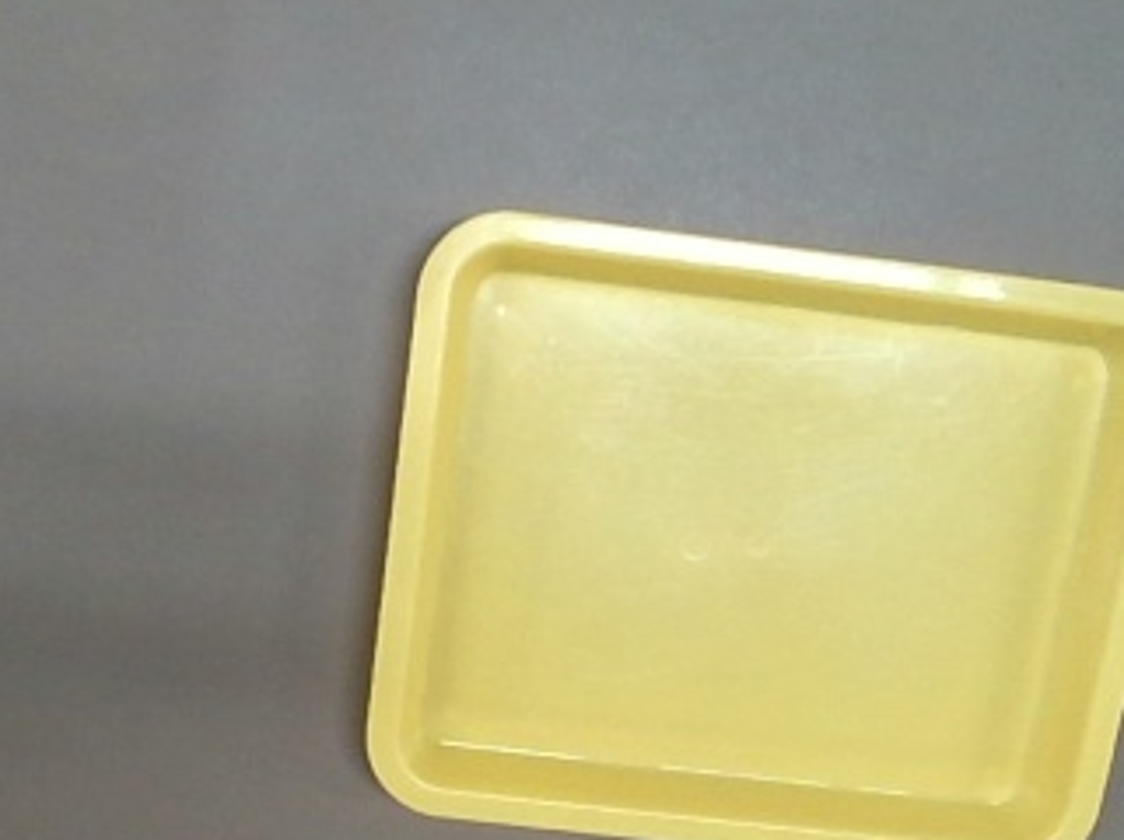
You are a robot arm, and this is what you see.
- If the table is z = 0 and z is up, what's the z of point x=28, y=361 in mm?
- 0 mm
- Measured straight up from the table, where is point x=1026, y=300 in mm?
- 19 mm
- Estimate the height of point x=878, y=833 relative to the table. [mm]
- 22 mm
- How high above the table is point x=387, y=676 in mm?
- 21 mm
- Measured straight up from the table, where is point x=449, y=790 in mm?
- 26 mm
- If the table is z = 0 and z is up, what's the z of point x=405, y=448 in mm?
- 18 mm
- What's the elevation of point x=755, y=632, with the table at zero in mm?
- 0 mm
